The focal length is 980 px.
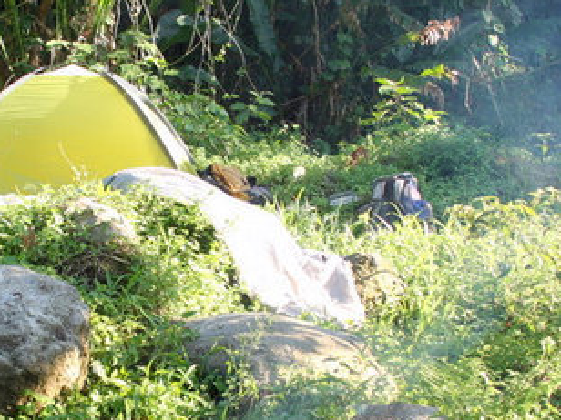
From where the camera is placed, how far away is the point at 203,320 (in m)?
4.21

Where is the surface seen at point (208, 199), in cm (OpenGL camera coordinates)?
(-39, 6, -533)

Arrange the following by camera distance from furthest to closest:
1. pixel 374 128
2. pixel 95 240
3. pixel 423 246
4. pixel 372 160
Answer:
pixel 374 128 → pixel 372 160 → pixel 423 246 → pixel 95 240

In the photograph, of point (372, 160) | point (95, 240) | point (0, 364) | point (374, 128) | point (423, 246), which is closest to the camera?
point (0, 364)

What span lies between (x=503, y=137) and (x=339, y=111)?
2054 millimetres

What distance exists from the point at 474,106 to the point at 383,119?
1.68 metres

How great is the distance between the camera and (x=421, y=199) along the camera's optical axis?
7.30 metres

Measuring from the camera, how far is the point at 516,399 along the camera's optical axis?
345cm

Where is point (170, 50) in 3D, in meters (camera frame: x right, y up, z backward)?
(-1.21, 1.75, -10.80)

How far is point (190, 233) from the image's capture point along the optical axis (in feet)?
16.7

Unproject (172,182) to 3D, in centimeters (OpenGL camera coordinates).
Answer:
(-62, 16, -561)

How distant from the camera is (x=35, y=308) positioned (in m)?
3.58

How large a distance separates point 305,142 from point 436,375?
6.94m

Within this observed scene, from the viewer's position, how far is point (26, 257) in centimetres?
437

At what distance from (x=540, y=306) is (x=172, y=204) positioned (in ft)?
6.26

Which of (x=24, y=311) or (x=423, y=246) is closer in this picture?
(x=24, y=311)

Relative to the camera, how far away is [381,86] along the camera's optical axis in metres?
10.4

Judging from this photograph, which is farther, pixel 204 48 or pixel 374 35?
pixel 374 35

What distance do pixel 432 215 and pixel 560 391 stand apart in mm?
3122

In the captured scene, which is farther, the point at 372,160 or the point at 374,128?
the point at 374,128

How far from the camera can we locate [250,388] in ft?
11.9

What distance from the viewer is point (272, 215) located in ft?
18.8

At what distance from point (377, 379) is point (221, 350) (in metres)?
0.64
